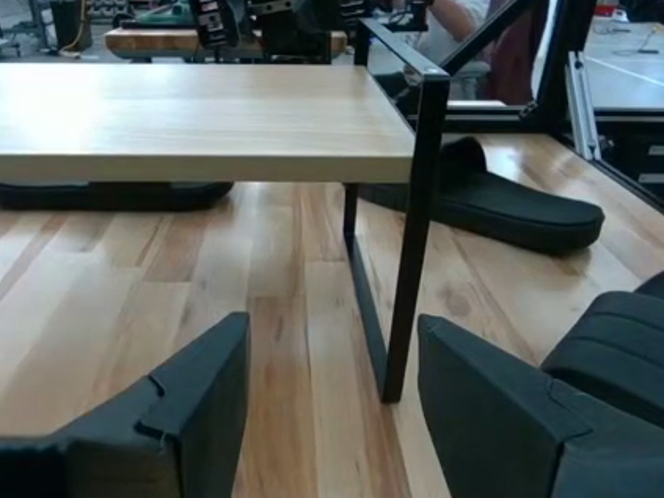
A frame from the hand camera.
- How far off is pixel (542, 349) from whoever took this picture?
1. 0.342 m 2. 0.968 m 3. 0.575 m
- 1
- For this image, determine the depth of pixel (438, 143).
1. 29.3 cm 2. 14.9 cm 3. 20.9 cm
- 3
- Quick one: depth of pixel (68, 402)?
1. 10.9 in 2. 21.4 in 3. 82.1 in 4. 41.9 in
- 1
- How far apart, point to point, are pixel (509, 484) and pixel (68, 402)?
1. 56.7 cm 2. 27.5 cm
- 2
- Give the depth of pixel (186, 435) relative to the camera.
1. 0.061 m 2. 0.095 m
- 1
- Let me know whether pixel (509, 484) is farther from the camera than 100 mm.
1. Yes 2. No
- 2
